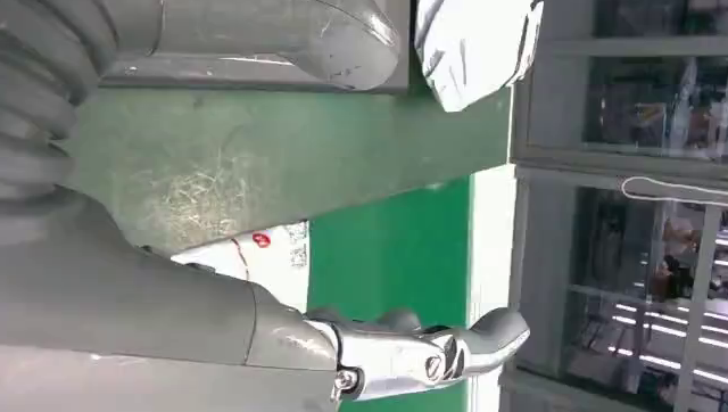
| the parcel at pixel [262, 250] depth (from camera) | 43.8 centimeters. |
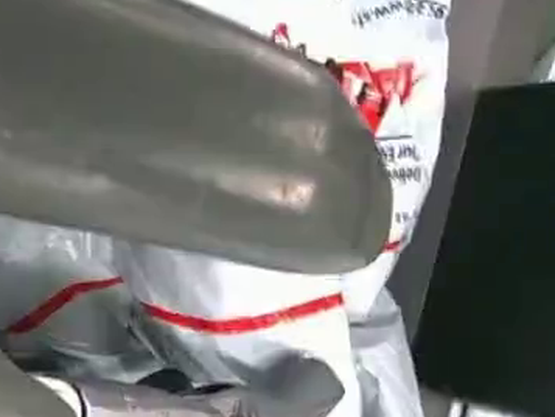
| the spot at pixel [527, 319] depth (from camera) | 28.2 centimeters. |
